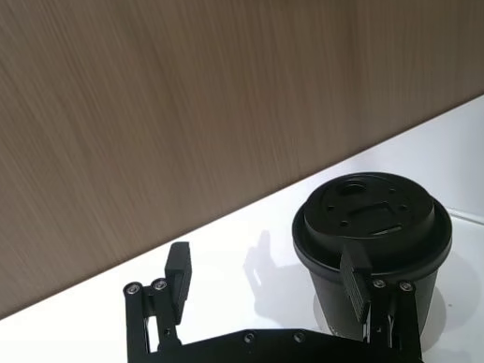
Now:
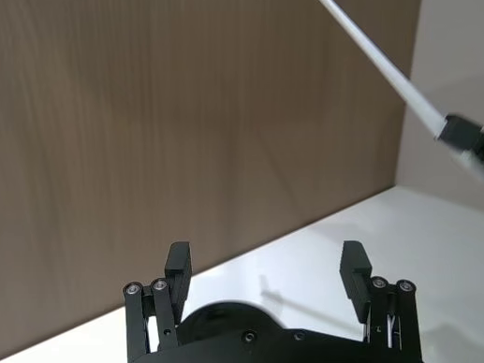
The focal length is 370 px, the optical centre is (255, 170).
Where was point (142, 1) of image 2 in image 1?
out of view
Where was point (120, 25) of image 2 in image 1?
out of view
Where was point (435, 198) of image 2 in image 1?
out of view
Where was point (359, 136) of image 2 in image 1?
[469, 27]
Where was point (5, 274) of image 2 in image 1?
[106, 191]
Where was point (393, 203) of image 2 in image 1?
out of view
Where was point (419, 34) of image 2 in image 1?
out of view
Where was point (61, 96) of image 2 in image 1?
[128, 8]
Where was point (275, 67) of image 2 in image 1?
out of view
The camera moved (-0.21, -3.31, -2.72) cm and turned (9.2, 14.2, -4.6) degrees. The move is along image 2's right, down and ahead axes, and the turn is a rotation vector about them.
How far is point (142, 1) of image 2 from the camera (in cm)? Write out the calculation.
Same point in image 1: out of view, so can't triangulate
Depth: about 33.2 cm
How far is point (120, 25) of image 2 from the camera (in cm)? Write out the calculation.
Same point in image 1: out of view, so can't triangulate
Depth: about 32.4 cm
